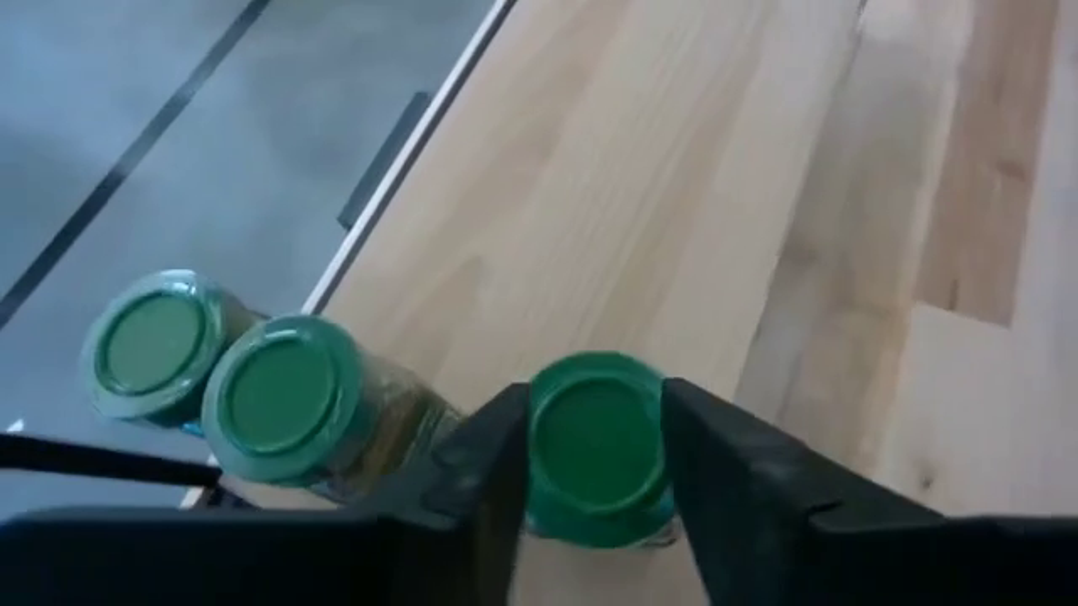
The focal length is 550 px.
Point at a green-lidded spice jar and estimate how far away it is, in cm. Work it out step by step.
Location: (320, 414)
Edges: (280, 483), (365, 350)
Apparent size = sqrt((365 - 280)^2 + (483 - 350)^2) = 158 px
Real size ≈ 3.8 cm
Depth = focal length * real size / apparent size = 550 * 3.8 / 158 = 13.2 cm
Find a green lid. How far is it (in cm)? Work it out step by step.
Location: (287, 414)
Edges: (202, 426), (359, 382)
Apparent size = sqrt((359 - 202)^2 + (426 - 382)^2) = 163 px
Real size ≈ 4.3 cm
Depth = focal length * real size / apparent size = 550 * 4.3 / 163 = 14.5 cm
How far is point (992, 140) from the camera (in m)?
0.31
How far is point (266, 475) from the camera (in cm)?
13.4
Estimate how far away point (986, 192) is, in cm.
30.1
